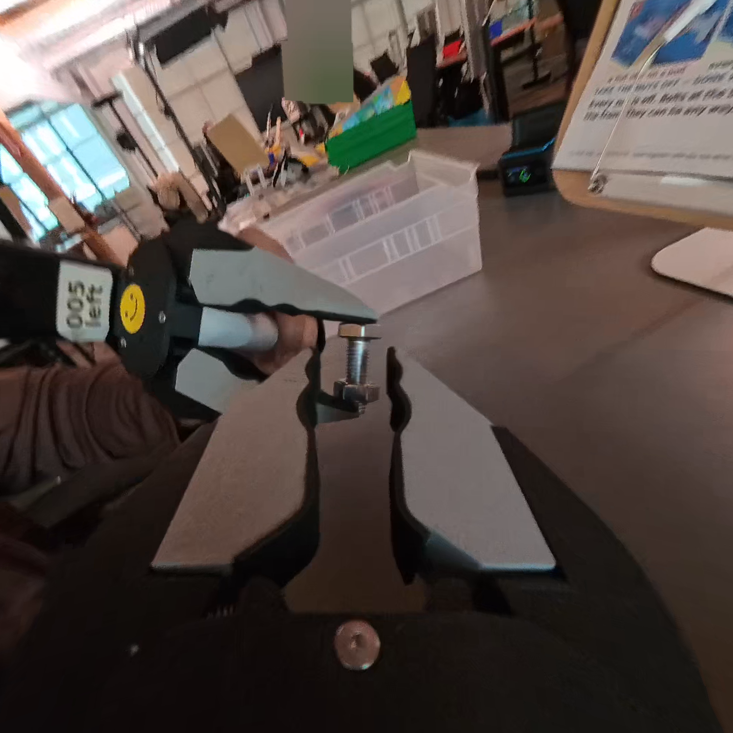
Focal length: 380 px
1. Who's farther from the camera here, pixel (245,289) or pixel (162,526)?
[A] pixel (162,526)
[B] pixel (245,289)
[B]
2. Does the camera see pixel (582,582) at a greater distance than pixel (391,547)?
[A] Yes
[B] No
[B]
3. Estimate, in the real 3D scene, the distance from pixel (582,582) to pixel (422,409).
[A] 2.6 cm
[B] 5.1 cm
[B]
4. Pixel (422,409) — depth?
[A] 10.1 cm
[B] 4.2 cm
[C] 6.5 cm
[A]
5. Tell me how far into the scene pixel (335,258) sits, measured from the camera.
[A] 73.2 cm
[B] 18.7 cm
[C] 37.0 cm
[C]
6. What is the distance between the camera and pixel (90,427)?
[A] 62.4 cm
[B] 115.6 cm
[C] 33.6 cm
[C]
7. From pixel (391,547), how far is pixel (245,289)?
[A] 15.6 cm
[B] 10.4 cm
[C] 23.4 cm
[A]
